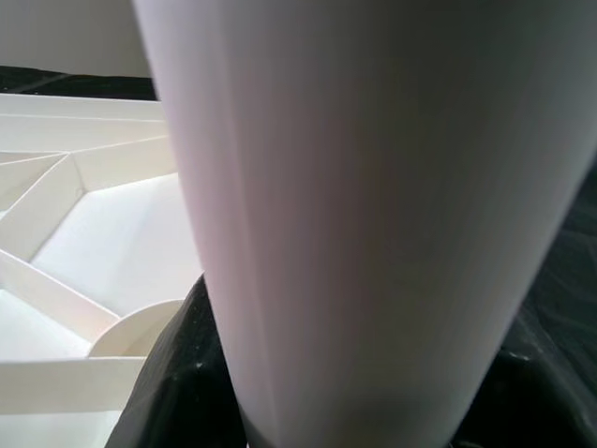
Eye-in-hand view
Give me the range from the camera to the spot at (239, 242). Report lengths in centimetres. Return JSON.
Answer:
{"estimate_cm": 5.2}
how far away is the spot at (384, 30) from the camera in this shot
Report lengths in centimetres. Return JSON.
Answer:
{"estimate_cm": 3.6}
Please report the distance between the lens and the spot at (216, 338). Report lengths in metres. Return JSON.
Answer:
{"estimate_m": 0.062}
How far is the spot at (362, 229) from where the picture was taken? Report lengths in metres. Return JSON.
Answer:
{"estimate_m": 0.046}
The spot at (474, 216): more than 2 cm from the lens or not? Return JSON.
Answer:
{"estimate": true}
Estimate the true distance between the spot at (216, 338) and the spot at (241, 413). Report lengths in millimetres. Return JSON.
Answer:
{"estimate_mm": 14}
